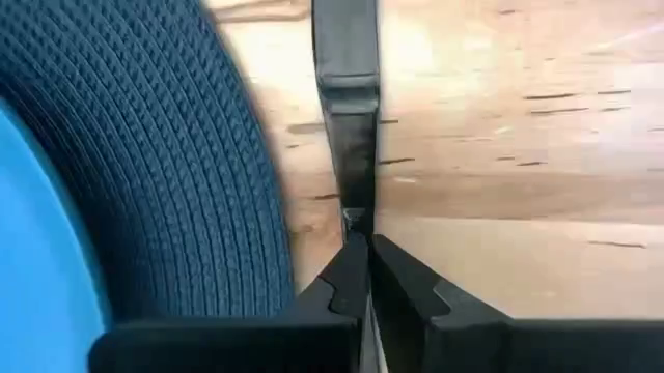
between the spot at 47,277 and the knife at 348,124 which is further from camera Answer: the spot at 47,277
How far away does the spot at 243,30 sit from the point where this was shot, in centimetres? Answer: 11.3cm
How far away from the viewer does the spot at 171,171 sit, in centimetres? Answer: 11.8cm
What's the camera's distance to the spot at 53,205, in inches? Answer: 4.6in
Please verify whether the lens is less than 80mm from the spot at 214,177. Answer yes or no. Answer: no
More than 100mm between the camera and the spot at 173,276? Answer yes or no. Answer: yes
